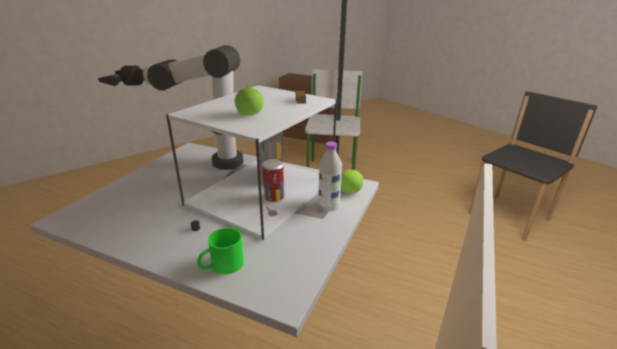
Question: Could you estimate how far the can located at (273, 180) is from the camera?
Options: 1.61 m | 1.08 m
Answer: 1.08 m

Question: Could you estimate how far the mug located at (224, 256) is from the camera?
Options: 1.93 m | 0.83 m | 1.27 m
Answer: 0.83 m

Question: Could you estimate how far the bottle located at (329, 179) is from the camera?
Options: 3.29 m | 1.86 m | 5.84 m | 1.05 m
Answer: 1.05 m

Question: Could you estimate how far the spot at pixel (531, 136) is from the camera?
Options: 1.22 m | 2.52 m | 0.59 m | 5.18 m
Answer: 2.52 m

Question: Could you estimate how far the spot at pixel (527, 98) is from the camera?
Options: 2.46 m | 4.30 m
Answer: 2.46 m

